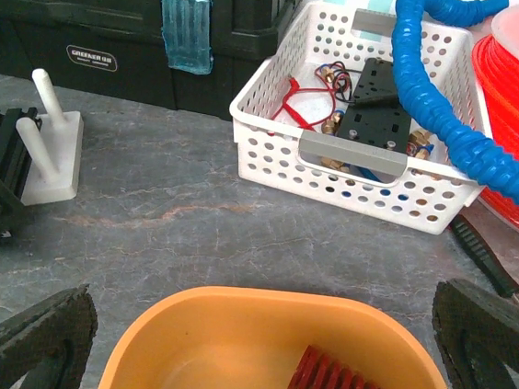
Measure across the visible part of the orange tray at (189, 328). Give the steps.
Actual size ≈ 15.1 cm
Opposite edges: (117, 344), (420, 344)
Apparent size = 420 - 117 = 303 px
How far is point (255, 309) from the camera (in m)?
0.199
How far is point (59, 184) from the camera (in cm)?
31.0
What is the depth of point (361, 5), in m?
0.473
